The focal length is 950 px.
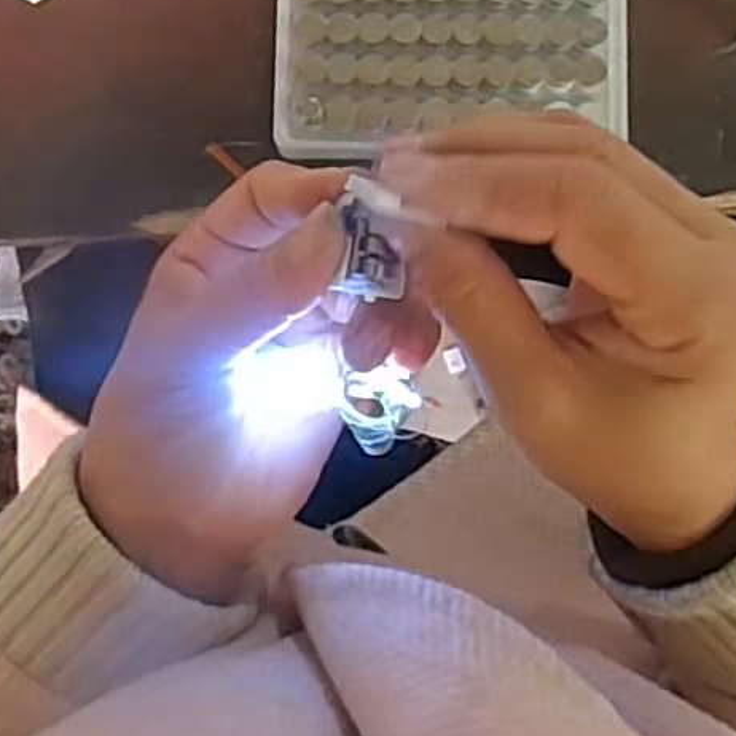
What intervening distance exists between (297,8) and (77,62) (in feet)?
0.302

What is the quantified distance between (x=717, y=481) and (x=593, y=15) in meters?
0.188

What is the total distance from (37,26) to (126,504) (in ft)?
0.654

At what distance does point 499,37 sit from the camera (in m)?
0.342

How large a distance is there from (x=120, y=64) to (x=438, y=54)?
12.6 centimetres

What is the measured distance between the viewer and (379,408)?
27.1 centimetres

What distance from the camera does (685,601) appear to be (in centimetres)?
26.3

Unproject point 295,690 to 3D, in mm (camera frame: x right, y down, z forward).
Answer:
(-20, 87, 274)

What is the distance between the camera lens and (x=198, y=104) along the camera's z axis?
36.2 cm

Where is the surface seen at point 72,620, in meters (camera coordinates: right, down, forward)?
(-0.085, 0.071, 0.283)

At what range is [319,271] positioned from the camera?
9.39 inches

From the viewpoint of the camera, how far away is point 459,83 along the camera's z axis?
1.115 ft

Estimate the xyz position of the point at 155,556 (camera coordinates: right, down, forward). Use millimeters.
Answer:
(-61, 53, 282)

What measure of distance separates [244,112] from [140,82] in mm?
44

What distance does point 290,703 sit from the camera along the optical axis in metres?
0.268

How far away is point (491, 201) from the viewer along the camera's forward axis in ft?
0.673

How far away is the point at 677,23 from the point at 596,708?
0.257 meters

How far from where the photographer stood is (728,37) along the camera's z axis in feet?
1.203
